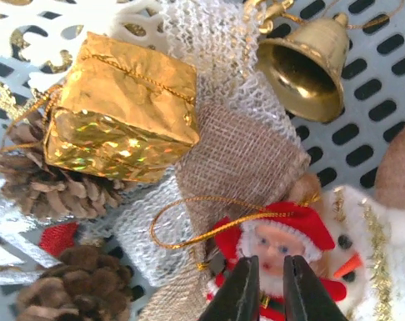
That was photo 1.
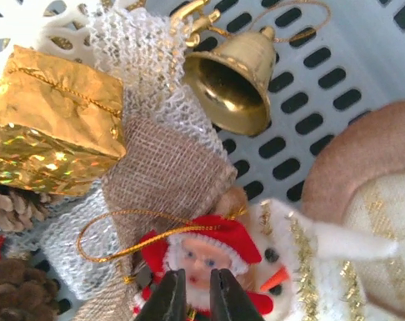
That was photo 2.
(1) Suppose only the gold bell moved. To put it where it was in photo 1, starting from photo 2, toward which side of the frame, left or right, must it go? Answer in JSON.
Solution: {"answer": "right"}
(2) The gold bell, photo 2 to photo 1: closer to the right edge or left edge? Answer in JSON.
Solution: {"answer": "right edge"}
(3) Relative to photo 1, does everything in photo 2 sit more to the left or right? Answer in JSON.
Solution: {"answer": "left"}
